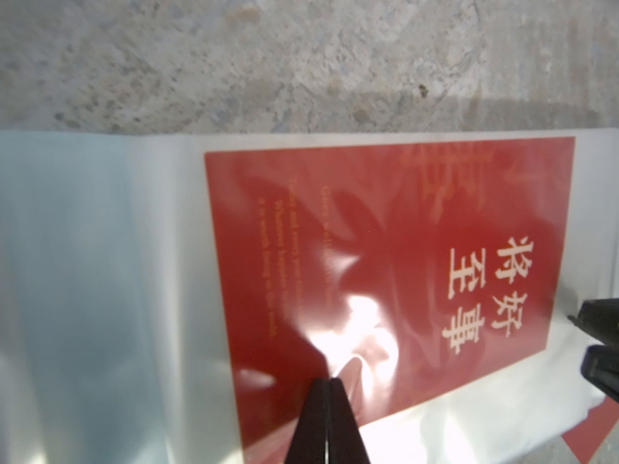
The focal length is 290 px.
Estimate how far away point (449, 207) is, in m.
0.11
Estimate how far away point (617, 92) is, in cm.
15.4
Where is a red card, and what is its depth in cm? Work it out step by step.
Position in the image: (390, 253)
Endpoints: (389, 145), (400, 410)
Size in the image = √((400 - 389)² + (410 - 145)²) = 265 px
Physical size ≈ 9.6 cm
Depth = focal length × physical size / size in the image = 290 × 9.6 / 265 = 10.5 cm
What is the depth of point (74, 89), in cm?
7.9
